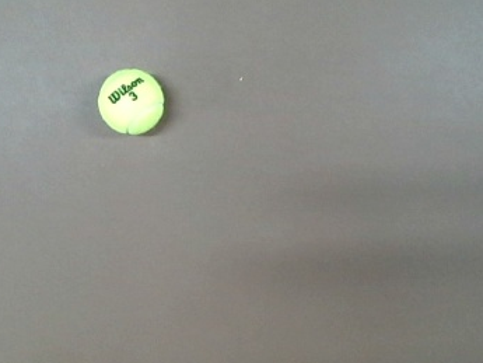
How wide should I open the fingers to get around the ball located at (130,103)?

6.9 centimetres.

What is the distance between the camera and the ball located at (130,103)?

54.9 centimetres.

